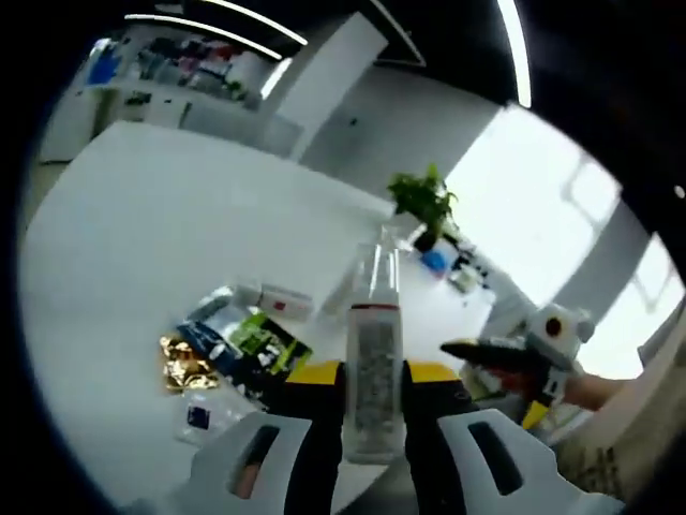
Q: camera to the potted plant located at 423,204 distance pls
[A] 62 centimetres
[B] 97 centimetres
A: [B]
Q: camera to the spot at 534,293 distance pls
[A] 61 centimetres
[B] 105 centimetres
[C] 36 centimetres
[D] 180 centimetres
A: [D]
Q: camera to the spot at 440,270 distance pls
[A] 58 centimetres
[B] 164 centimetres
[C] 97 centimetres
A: [C]
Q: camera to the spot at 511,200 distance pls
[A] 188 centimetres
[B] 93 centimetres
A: [A]
